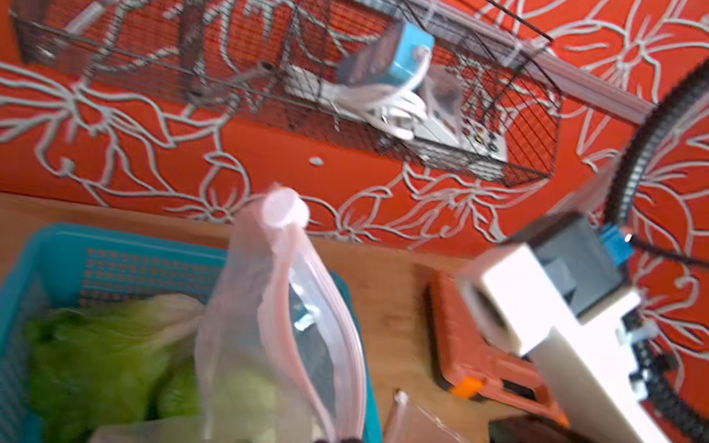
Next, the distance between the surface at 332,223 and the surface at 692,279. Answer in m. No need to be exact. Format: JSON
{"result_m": 0.61}
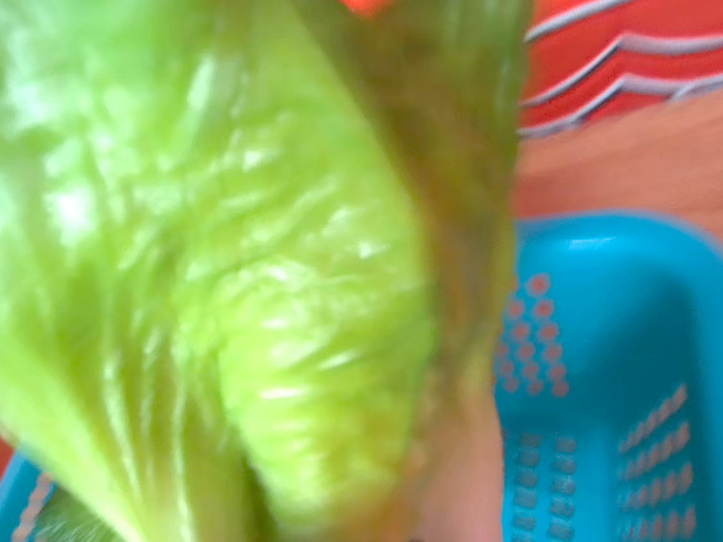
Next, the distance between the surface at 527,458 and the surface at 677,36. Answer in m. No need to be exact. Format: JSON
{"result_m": 0.27}
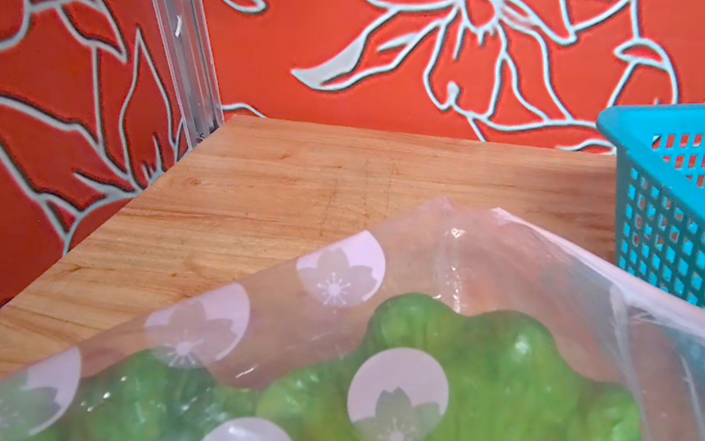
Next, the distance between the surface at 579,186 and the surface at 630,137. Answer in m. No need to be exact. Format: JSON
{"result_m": 0.17}
